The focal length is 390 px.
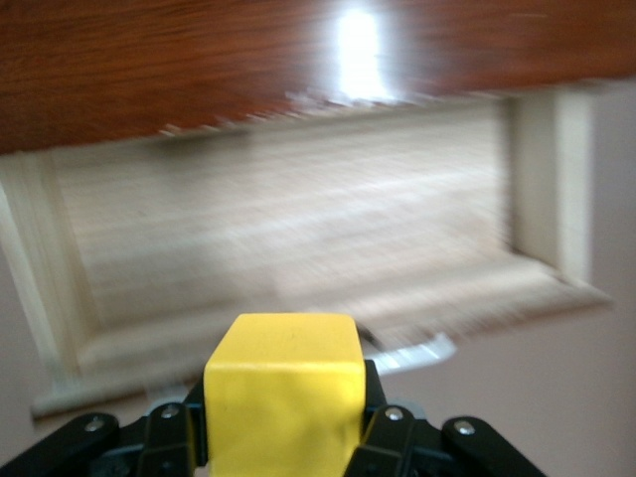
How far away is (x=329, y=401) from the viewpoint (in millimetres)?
120

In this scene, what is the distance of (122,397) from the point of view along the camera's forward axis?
215 millimetres

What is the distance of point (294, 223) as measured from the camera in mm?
264

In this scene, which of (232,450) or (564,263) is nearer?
(232,450)

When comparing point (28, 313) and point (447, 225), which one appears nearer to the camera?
point (28, 313)

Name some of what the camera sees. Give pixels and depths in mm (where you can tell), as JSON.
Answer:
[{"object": "yellow block", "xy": [283, 392], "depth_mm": 119}, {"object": "drawer", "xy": [298, 229]}]

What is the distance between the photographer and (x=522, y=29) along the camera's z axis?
165 mm

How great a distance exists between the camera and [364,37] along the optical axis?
156 millimetres

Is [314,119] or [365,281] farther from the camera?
[365,281]

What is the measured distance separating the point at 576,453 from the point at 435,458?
557 mm

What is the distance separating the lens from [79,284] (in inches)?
9.63

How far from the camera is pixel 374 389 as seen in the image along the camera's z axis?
0.426 feet

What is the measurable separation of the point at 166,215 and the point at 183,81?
122 millimetres

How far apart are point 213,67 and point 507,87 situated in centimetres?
12.6

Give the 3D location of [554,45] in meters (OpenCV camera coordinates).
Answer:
(0.104, -0.087, 0.169)

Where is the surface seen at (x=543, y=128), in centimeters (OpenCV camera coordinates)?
(15.0, -7.5, 25.7)

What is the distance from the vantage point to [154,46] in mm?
146

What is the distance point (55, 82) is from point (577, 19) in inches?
8.64
